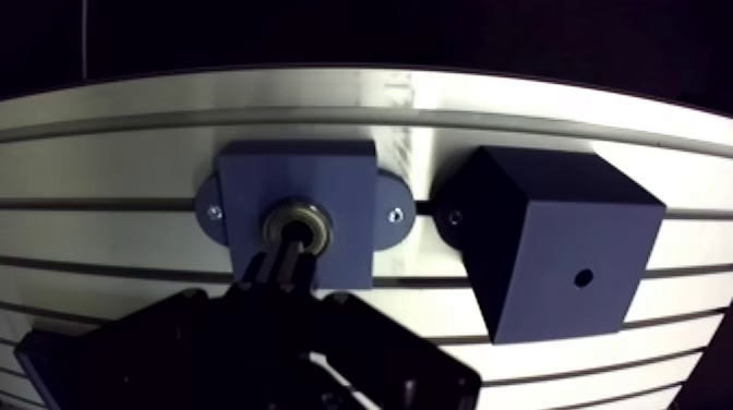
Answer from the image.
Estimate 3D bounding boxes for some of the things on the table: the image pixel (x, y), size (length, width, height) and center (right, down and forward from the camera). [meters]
1. blue box: [551, 244], [0.091, 0.075, 0.070], [0.085, 0.014, 0.196] m

